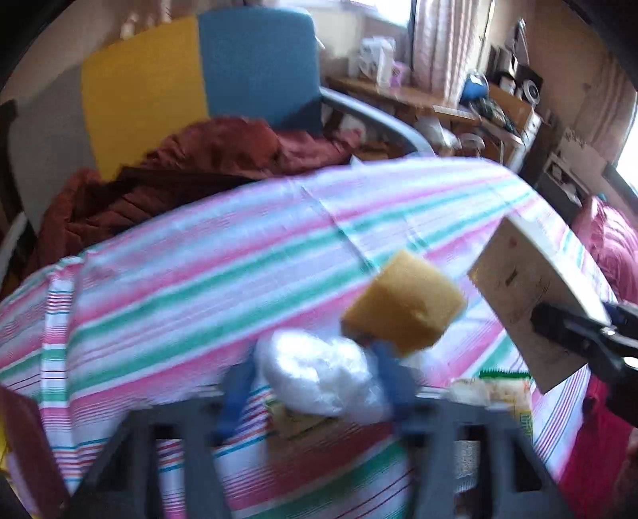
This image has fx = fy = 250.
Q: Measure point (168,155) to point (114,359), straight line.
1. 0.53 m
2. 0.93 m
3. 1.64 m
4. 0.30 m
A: 4.
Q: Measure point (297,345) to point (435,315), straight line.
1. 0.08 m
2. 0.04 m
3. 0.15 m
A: 1.
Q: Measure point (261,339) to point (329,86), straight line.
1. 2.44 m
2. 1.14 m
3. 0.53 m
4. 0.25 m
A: 2.
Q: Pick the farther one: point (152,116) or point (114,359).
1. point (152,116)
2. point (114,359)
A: 1.
